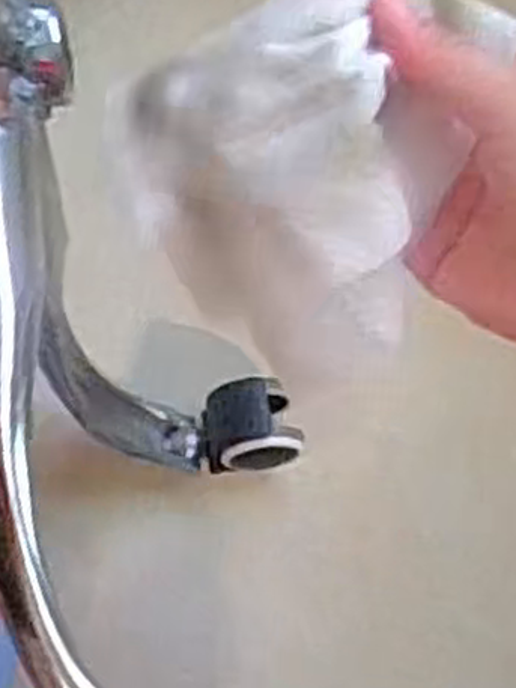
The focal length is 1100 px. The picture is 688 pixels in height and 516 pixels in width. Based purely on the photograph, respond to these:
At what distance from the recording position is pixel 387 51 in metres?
0.30

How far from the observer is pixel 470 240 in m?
0.31

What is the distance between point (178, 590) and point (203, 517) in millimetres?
45

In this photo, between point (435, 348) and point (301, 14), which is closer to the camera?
point (301, 14)

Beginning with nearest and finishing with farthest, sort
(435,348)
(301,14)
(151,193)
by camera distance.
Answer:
1. (301,14)
2. (151,193)
3. (435,348)

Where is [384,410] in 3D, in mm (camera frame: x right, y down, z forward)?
(70, 37, 620)

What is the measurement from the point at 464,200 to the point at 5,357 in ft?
0.50

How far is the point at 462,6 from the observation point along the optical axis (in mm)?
306

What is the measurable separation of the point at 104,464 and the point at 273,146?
372 mm

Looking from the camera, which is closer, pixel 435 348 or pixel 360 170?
pixel 360 170

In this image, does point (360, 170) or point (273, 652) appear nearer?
point (360, 170)

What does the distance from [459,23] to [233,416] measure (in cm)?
32.9

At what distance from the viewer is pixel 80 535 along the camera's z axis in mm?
638

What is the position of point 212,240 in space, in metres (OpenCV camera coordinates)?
(-0.014, -0.032, 0.331)

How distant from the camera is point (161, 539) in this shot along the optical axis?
64.4cm

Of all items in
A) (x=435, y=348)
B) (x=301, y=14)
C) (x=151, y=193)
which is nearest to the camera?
(x=301, y=14)

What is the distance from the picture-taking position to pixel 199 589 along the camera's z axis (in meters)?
0.64

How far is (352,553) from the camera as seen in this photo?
628 millimetres

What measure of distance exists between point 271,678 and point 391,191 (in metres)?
0.40

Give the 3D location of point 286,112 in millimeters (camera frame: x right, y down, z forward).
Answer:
(8, -64, 302)

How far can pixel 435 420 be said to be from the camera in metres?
0.60

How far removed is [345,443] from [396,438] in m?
0.03

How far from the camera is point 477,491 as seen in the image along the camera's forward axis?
59.0 centimetres
